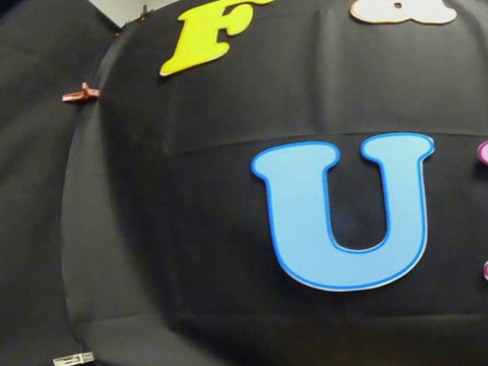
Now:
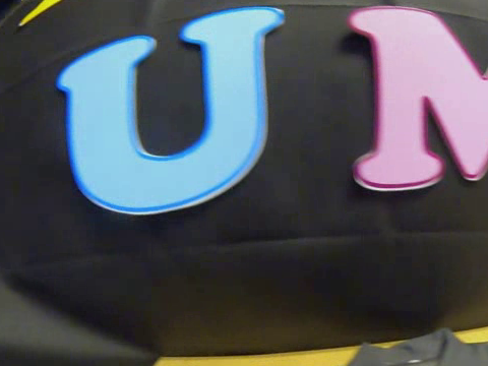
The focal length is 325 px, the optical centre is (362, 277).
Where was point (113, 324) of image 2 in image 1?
out of view
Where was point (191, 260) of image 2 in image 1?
[358, 326]
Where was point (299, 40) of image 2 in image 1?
[443, 163]
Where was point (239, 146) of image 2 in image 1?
[409, 249]
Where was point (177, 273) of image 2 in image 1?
[342, 335]
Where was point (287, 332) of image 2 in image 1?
out of view
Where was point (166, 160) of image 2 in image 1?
[355, 253]
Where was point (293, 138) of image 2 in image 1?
[444, 244]
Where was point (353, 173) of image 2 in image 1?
[483, 272]
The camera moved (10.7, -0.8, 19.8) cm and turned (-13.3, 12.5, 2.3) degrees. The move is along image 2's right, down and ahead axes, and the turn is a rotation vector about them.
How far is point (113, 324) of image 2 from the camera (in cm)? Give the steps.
In image 1: out of view, so can't triangulate
Depth by eye ≈ 48.6 cm
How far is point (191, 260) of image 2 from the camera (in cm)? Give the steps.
In image 1: (358, 326)
Lens distortion: too large to triangulate
Depth by eye ≈ 44.0 cm
